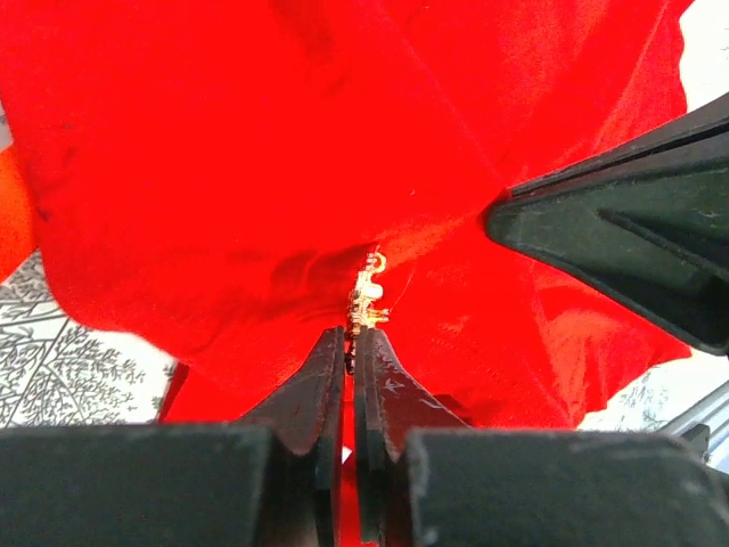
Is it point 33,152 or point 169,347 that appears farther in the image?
point 169,347

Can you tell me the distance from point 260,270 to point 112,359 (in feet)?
0.20

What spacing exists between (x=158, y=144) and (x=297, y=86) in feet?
0.16

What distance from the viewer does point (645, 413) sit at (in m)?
0.46

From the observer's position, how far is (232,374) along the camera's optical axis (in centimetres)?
17.2

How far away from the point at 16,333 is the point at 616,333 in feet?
1.26

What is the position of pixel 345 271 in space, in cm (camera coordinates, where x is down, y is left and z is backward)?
(-0.1, 0.6, -16.1)

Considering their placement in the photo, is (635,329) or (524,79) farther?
(635,329)

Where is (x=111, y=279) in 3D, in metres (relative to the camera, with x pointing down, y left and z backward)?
(0.002, 0.078, -0.149)

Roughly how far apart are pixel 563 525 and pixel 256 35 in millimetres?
164

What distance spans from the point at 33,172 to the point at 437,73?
0.18m

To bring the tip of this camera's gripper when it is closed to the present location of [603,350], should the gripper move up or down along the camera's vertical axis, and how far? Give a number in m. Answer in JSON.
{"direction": "down", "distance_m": 0.039}

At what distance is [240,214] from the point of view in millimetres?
158

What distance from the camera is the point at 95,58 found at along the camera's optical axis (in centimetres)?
14.1

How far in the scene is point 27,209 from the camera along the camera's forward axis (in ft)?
0.46

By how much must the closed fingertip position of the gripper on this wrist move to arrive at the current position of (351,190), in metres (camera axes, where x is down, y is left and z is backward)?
(-0.047, 0.002, -0.009)

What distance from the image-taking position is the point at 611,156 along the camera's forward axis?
5.68 inches

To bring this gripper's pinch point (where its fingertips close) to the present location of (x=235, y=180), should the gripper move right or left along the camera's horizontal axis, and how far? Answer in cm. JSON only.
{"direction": "left", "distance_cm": 3.9}

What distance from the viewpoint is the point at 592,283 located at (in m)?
0.15

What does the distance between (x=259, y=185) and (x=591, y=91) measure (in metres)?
0.25

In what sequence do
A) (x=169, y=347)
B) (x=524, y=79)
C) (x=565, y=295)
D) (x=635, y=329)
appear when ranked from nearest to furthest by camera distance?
(x=169, y=347), (x=524, y=79), (x=565, y=295), (x=635, y=329)

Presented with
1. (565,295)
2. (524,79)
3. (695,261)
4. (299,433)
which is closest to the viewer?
(299,433)

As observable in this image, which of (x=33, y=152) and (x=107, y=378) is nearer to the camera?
(x=33, y=152)

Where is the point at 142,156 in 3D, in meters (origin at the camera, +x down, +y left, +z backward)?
(-0.036, 0.068, -0.149)

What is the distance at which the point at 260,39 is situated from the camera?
158 mm

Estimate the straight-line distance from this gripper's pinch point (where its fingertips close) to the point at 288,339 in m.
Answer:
0.03

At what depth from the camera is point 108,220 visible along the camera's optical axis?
14.7 cm
